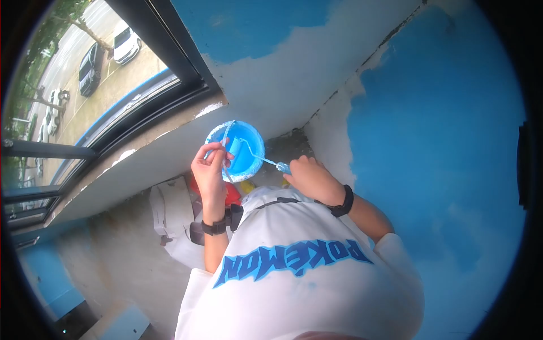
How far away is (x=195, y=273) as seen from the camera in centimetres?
33.6

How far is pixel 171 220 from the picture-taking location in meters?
1.648

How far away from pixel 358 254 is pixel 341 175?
1060 millimetres

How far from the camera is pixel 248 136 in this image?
532 mm

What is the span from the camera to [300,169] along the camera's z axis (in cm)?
36.7

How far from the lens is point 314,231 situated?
0.325 m

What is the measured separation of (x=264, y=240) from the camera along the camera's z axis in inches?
12.24

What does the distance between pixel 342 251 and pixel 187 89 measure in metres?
0.594

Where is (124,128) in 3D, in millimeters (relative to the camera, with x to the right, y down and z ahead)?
(-541, -139, 477)

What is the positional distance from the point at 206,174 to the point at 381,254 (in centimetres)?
41.4

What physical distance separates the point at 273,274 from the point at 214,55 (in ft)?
1.249

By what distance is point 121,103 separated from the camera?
0.496 metres

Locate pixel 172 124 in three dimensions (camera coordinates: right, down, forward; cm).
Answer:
(-32.6, -13.9, 52.2)

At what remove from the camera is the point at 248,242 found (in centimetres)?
32.4

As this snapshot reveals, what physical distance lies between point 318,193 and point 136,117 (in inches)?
25.01

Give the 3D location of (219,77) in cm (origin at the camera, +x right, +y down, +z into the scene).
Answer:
(-10.8, -19.8, 34.7)

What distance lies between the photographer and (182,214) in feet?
5.422
